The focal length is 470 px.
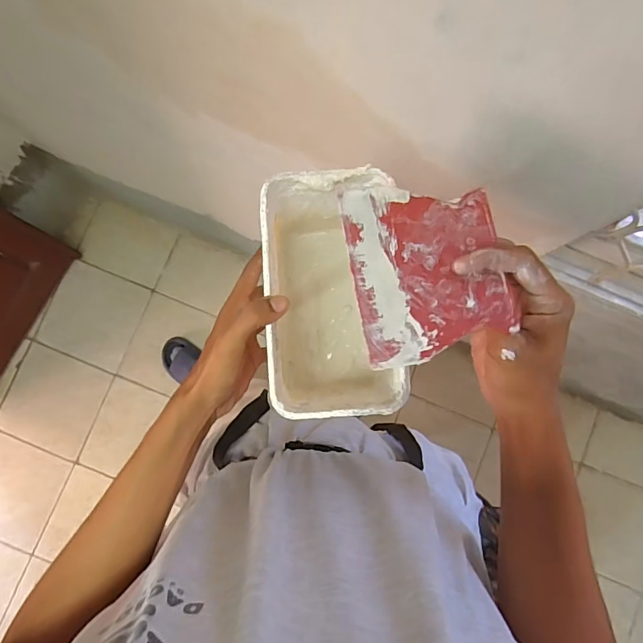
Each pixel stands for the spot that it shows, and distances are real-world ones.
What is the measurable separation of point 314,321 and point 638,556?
156.1 centimetres

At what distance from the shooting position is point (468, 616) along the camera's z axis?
0.933 ft

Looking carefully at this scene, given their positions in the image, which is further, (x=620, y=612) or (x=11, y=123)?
(x=620, y=612)

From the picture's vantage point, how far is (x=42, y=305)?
1.504 metres

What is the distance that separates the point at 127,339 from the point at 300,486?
4.343 ft

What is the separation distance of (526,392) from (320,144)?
45.9 centimetres

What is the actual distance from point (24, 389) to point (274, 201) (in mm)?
1461

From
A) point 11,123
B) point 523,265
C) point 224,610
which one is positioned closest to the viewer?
point 224,610

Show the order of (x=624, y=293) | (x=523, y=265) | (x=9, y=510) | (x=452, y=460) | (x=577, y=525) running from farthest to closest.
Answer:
1. (x=9, y=510)
2. (x=624, y=293)
3. (x=452, y=460)
4. (x=577, y=525)
5. (x=523, y=265)

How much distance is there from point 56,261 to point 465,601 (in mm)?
1565

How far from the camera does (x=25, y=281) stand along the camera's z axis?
1.386 metres

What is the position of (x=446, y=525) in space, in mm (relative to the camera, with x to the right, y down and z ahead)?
(102, 167, 381)

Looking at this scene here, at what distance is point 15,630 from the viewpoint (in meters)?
0.339

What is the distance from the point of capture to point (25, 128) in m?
1.285

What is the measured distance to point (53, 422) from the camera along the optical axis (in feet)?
4.828

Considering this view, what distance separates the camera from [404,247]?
318 mm

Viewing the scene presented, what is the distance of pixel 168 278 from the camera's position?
61.55 inches

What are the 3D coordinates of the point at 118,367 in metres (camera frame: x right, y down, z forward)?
(-0.662, 0.149, 1.519)

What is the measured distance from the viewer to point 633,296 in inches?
30.99

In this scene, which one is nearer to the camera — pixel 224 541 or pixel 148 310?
pixel 224 541

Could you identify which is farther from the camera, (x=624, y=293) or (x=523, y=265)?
(x=624, y=293)

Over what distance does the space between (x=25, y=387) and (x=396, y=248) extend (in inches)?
61.96

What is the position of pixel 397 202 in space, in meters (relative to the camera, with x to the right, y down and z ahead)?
(0.053, -0.083, 0.325)
